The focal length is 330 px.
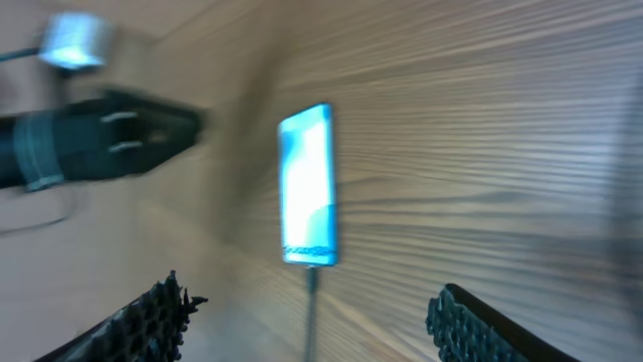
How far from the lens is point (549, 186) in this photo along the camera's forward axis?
18.6 cm

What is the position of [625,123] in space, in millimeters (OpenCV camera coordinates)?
(155, -28, 163)

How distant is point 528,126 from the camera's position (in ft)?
0.638

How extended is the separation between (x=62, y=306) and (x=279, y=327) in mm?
667

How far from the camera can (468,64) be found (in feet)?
0.730

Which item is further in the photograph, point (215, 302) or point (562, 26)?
point (215, 302)

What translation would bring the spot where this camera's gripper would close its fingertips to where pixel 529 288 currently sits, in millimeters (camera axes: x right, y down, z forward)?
(125, 29, 96)

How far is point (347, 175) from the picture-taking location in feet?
0.986

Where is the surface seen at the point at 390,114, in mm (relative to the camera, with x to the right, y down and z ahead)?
(59, -54, 268)

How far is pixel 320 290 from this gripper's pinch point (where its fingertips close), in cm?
23.7

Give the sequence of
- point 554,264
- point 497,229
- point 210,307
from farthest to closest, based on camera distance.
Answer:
1. point 210,307
2. point 497,229
3. point 554,264

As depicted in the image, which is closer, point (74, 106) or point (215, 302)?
point (74, 106)

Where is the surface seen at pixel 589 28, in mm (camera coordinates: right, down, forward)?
(147, -82, 175)

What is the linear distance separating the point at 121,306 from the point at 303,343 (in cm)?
68.9

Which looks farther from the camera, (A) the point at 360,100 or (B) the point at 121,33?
(B) the point at 121,33

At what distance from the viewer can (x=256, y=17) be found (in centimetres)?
43.2

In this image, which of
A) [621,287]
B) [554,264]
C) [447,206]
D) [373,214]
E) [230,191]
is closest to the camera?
[621,287]

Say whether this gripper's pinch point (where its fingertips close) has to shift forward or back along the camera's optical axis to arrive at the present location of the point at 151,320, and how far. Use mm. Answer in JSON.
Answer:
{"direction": "back", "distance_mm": 22}

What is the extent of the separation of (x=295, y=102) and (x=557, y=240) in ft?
0.880

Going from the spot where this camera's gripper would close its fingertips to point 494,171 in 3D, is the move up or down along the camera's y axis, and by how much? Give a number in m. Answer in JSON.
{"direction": "up", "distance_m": 0.040}

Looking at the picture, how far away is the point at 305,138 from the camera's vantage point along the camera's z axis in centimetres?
33.4

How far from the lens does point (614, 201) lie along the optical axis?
0.542ft

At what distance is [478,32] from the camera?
21.8 centimetres

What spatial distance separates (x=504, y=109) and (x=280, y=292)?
285mm

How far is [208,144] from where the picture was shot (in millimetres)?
525

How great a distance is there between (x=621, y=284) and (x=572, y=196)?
0.155ft

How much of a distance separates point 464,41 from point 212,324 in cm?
48.5
